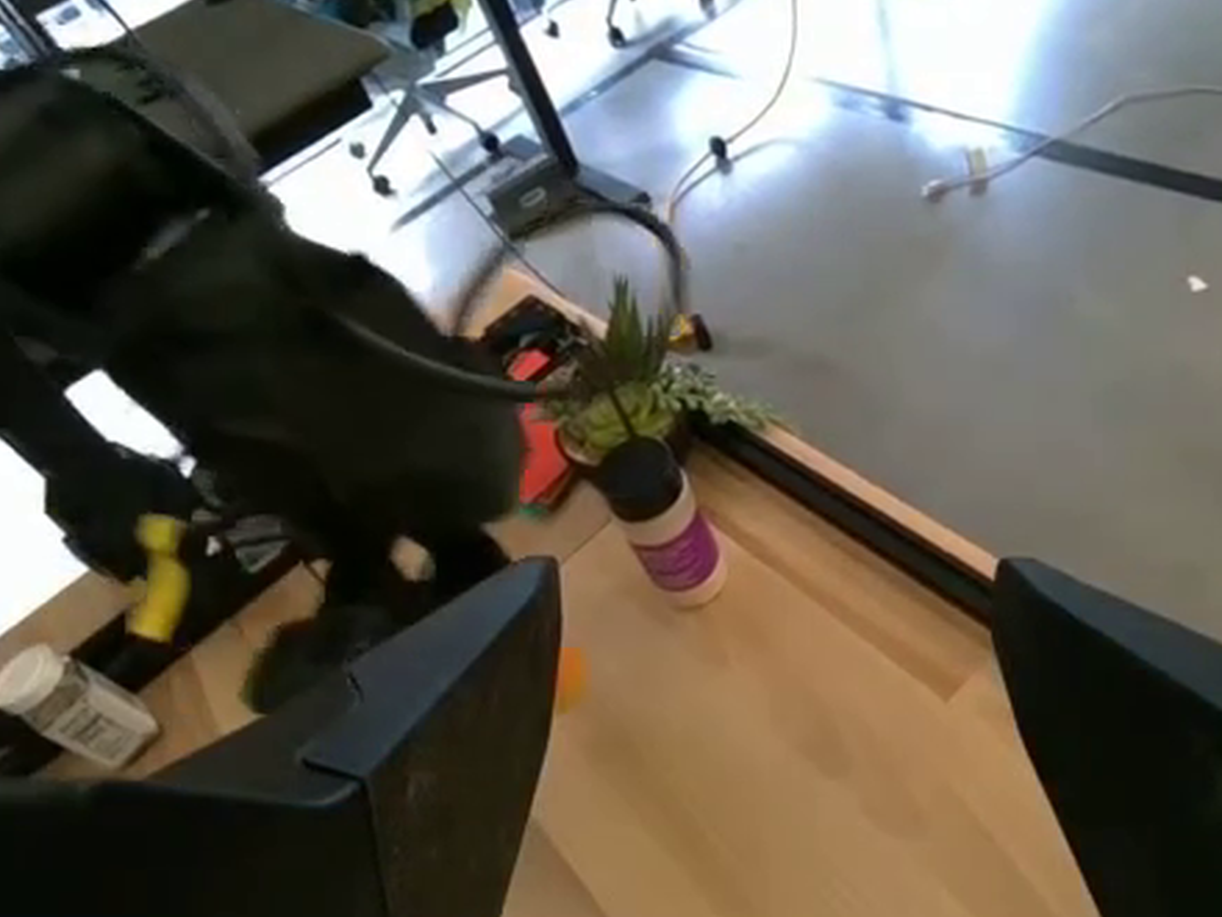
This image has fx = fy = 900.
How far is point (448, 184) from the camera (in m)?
2.97
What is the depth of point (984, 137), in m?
2.24
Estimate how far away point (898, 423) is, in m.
1.71
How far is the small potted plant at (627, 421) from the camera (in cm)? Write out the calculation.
Real size ≈ 11.3 cm
Opposite edges: (581, 471), (684, 361)
Size in pixels = √((684 - 581)² + (471 - 361)²) = 151 px
Depth = focal length · real size / size in pixels = 900 · 11.3 / 151 = 67.4 cm
